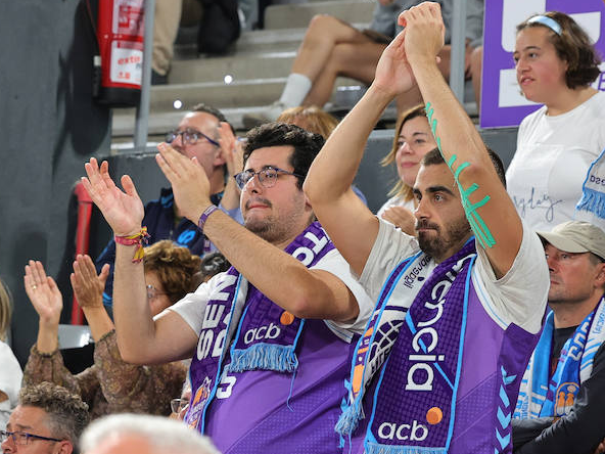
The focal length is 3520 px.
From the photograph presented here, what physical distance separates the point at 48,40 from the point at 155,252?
4.12m

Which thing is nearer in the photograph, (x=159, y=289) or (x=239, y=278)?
(x=239, y=278)

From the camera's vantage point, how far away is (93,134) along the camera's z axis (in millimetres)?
16407

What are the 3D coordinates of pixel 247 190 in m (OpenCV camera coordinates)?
(-0.15, -0.10, 9.36)

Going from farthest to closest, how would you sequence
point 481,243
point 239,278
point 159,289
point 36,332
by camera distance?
point 36,332 > point 159,289 > point 239,278 > point 481,243

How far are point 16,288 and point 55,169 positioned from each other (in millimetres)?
578

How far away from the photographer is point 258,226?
30.5ft

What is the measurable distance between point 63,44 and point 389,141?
7.21 feet

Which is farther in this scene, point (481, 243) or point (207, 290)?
point (207, 290)

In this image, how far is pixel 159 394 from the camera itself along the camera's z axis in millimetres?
11619

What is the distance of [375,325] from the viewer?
8.39 metres

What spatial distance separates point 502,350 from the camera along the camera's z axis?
824 cm

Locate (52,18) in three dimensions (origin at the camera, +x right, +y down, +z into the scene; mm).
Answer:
(-1153, -961, 16305)

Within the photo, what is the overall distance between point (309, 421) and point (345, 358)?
0.23 m

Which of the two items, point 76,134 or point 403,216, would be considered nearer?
point 403,216

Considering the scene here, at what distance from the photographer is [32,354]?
1280cm

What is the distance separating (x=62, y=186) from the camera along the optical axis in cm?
1613

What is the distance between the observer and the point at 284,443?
8828mm

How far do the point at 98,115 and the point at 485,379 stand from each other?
8.50m

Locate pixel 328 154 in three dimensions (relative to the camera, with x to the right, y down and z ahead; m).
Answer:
(0.06, -0.17, 8.51)

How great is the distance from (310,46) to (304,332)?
7129 millimetres

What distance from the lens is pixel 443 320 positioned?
8204 mm

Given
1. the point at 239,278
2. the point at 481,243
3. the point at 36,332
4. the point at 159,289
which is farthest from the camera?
the point at 36,332
